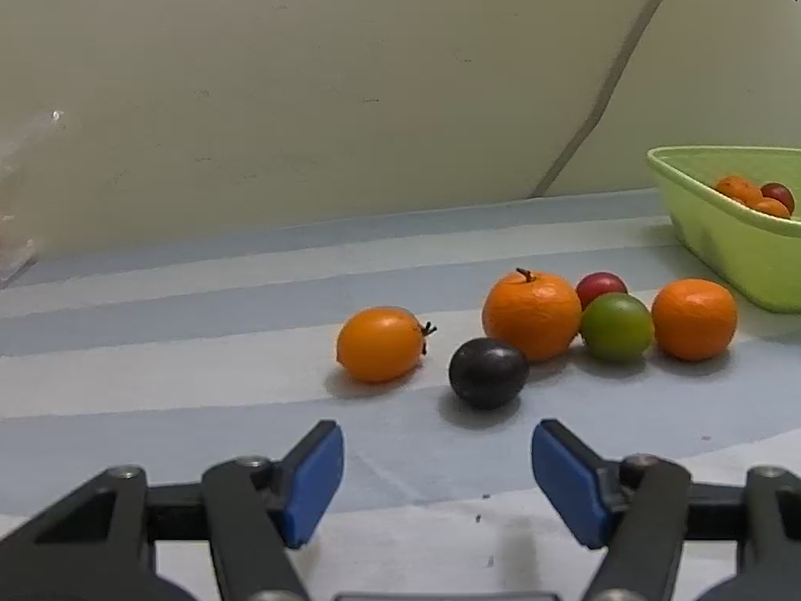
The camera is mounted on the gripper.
Prompt: As a shutter curtain closes across the frame starting from the right, which is hidden last, the green fruit at (x=618, y=327) or the dark plum? Format: JSON
Response: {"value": "the dark plum"}

Prompt: Which direction would be a mistaken instruction for sliding from the dark plum over to the green fruit at (x=618, y=327) in this image, left or right? Format: JSON
Response: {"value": "left"}

